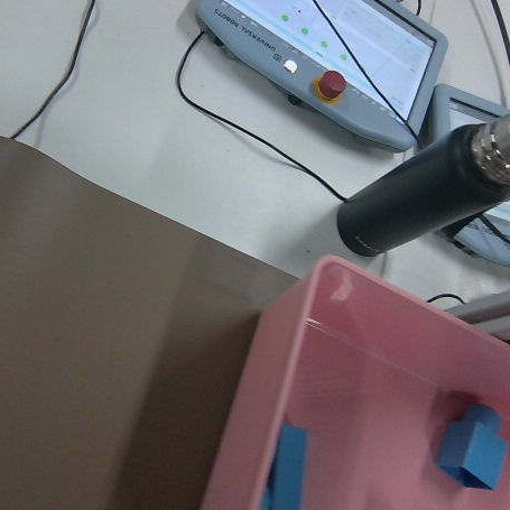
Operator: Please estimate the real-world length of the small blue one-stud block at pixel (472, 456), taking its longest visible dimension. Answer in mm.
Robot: 61 mm
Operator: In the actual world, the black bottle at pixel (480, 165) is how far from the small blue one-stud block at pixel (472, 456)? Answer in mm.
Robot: 221 mm
